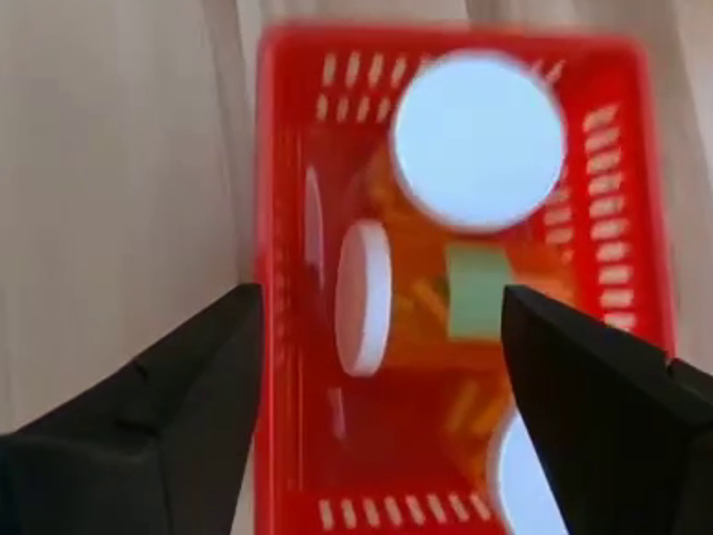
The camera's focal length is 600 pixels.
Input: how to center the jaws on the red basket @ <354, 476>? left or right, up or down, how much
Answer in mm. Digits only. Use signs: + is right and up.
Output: [-4, -99]
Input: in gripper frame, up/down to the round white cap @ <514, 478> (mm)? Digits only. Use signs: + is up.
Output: -54
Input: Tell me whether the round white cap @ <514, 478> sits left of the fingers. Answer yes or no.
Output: no
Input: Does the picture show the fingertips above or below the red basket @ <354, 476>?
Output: above
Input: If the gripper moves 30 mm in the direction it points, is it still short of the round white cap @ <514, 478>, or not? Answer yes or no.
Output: no
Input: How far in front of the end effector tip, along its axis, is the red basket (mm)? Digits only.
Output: 58
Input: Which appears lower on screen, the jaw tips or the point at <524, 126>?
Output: the jaw tips
